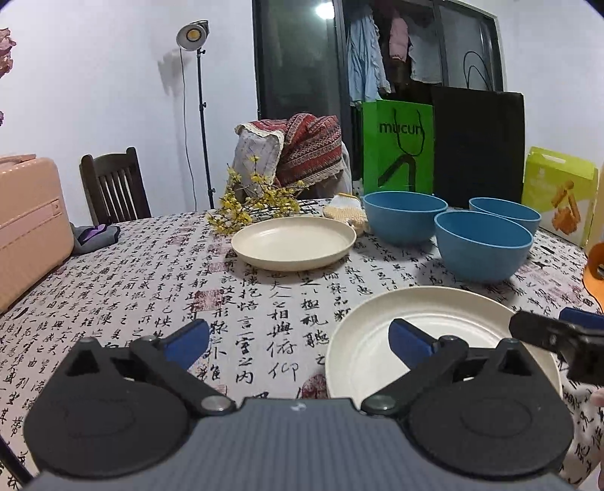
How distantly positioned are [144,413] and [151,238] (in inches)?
24.24

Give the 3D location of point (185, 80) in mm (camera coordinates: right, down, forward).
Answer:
(-762, -1131, 1513)

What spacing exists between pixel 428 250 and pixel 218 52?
193.9 centimetres

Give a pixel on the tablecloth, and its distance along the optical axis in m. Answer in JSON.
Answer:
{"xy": [264, 321], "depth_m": 0.298}

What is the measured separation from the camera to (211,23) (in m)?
1.453

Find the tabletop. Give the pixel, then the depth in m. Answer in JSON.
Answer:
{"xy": [151, 272], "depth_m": 0.418}

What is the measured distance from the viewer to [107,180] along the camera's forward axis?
2.868ft

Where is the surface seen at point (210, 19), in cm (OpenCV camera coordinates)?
(-64.4, -166.2, 144.2)

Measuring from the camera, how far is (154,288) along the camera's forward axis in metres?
0.369

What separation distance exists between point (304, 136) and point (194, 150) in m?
0.957

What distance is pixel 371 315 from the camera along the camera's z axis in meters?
0.251

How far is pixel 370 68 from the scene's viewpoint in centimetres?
227.6

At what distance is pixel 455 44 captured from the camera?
179.6cm

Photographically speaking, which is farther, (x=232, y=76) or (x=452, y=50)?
(x=452, y=50)

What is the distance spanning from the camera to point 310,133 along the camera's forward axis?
1.164 m

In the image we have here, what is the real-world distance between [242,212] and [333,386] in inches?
17.55

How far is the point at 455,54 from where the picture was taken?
183.7cm

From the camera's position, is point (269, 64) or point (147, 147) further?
point (269, 64)

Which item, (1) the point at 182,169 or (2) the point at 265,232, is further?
(1) the point at 182,169
